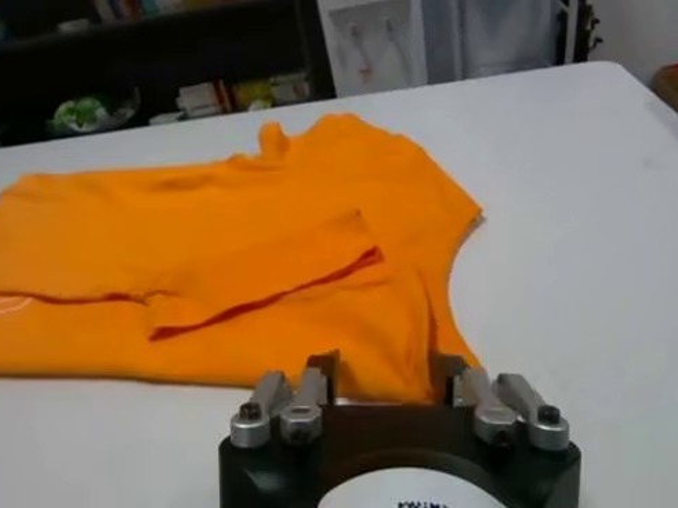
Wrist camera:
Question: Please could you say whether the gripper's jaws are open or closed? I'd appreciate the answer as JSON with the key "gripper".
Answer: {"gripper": "open"}

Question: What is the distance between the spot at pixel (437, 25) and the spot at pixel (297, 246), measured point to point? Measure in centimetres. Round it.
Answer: 156 cm

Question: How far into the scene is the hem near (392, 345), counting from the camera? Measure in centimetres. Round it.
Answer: 26 cm

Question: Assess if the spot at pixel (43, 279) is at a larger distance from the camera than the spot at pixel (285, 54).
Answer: no

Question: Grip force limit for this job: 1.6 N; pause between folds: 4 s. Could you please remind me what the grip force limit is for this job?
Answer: It is 1.6 N.

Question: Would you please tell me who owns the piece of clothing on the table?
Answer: Sorry, the photo can't show that.

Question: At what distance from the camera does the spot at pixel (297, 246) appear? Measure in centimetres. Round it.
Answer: 34 cm

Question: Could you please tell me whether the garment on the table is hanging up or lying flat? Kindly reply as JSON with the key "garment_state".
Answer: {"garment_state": "lying flat"}

